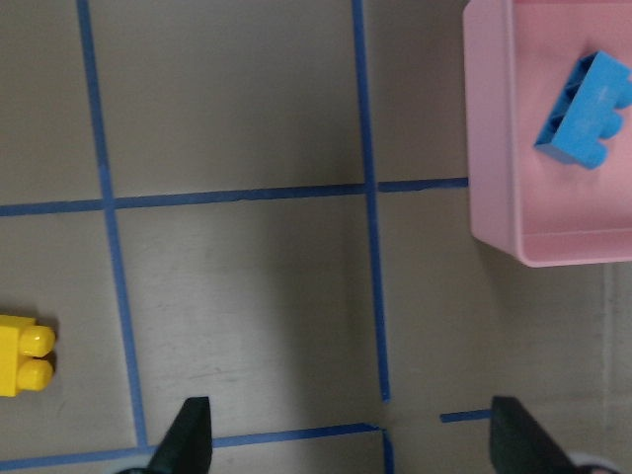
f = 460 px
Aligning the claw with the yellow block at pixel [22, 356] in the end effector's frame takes 27.2 cm left and 7.2 cm down.
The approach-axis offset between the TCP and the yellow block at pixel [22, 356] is 22.8 cm.
